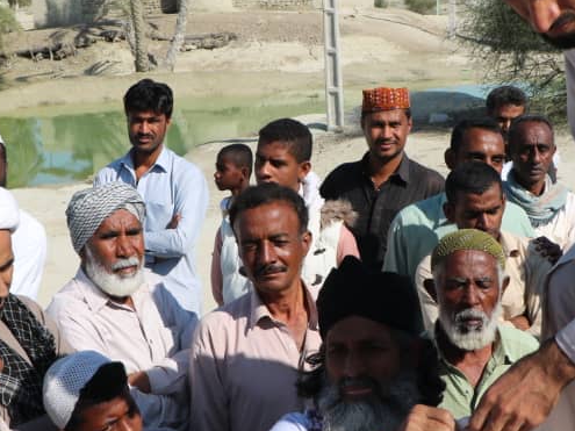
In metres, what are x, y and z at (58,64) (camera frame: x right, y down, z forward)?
(-10.24, -6.77, 41.36)

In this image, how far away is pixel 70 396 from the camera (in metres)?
2.88

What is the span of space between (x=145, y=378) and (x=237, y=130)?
1008 inches

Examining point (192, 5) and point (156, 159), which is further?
point (192, 5)

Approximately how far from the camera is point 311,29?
44224 millimetres

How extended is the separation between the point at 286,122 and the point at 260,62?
35.9 metres

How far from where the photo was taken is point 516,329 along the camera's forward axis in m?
3.45

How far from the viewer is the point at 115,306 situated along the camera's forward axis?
155 inches

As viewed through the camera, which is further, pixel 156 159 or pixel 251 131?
pixel 251 131

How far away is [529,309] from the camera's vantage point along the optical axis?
4065 mm

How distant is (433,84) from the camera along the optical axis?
37.2 m

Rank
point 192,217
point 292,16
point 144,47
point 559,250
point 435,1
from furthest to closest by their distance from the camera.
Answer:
point 435,1, point 292,16, point 144,47, point 192,217, point 559,250

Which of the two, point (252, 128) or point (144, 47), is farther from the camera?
point (144, 47)

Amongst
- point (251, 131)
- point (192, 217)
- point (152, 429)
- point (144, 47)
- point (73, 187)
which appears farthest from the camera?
point (144, 47)

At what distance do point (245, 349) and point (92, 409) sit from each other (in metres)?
0.66

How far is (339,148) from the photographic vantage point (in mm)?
18682

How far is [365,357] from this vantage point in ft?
8.84

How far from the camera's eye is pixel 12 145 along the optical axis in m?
28.1

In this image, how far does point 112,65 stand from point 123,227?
3826 cm

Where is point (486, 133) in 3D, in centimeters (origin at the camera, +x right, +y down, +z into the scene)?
(109, -45, 500)

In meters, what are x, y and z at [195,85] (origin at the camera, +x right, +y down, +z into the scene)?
(-3.69, -5.25, 37.10)

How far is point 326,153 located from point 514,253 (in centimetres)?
1405

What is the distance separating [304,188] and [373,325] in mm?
2508
